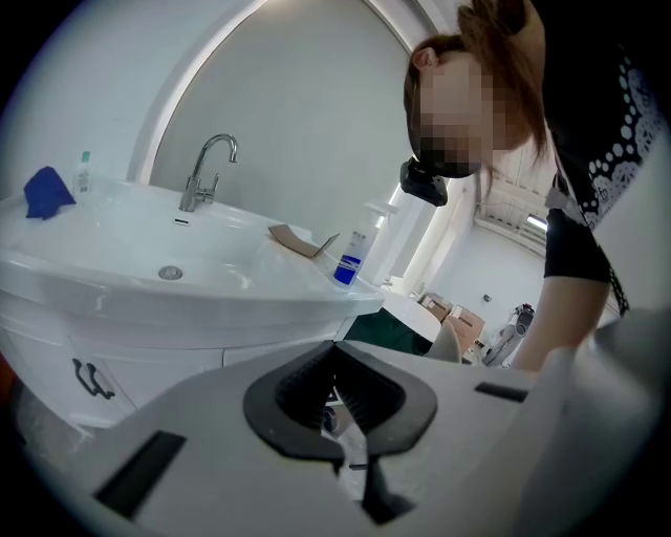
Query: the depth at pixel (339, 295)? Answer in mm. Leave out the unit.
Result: 311
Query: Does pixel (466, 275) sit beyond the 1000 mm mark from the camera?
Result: Yes
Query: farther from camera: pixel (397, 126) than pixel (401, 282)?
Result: No
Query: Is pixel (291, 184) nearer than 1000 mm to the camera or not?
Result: Yes
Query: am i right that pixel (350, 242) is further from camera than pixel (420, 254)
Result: No
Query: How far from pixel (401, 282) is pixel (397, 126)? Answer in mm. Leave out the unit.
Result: 1948
